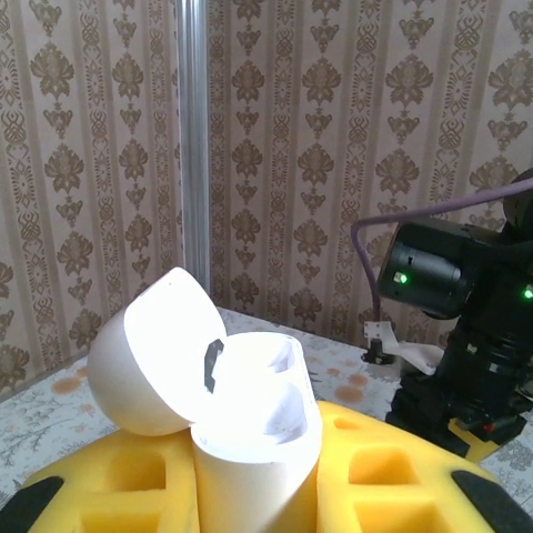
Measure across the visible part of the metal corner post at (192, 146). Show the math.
Physical span ≈ 5.3 cm
Endpoints: (181, 146), (208, 146)
Apparent span = 208 − 181 = 27 px
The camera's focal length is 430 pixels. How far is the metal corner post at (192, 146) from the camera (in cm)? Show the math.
Distance from the camera = focal length × physical span / apparent span = 430 × 5.3 / 27 = 84.4 cm
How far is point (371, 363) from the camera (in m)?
0.413
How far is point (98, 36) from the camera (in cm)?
65.5
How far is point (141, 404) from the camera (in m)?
0.062
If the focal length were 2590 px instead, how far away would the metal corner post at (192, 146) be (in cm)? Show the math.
Distance from the camera = focal length × physical span / apparent span = 2590 × 5.3 / 27 = 508.4 cm
